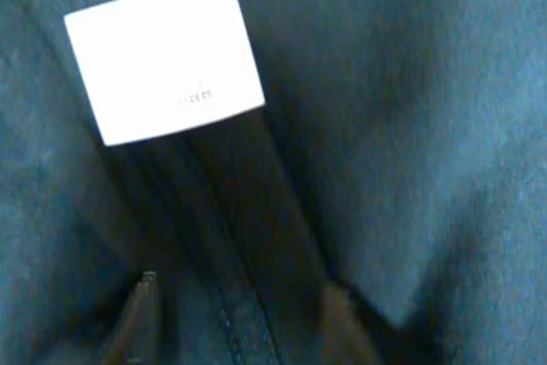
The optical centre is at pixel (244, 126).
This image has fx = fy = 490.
Work out the vector from the gripper's fingertips to the small white tag, giving x, y, z in centimetres along the camera axes x right, y down, z forward.
(-1.6, -5.1, 0.2)
